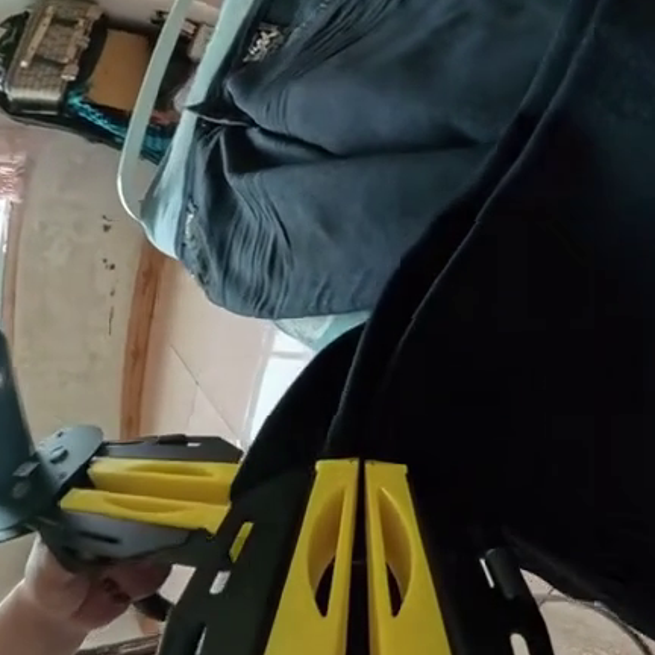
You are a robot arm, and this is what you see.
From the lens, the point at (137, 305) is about 2.83 m away.
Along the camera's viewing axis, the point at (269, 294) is 0.38 m out.
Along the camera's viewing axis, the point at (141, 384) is 2.96 m out.
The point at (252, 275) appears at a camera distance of 0.42 m.
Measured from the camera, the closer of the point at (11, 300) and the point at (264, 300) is the point at (264, 300).
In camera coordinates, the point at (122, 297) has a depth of 2.79 m.
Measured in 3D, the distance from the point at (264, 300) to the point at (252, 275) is 0.04 m.
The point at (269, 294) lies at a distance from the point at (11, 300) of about 2.88 m.
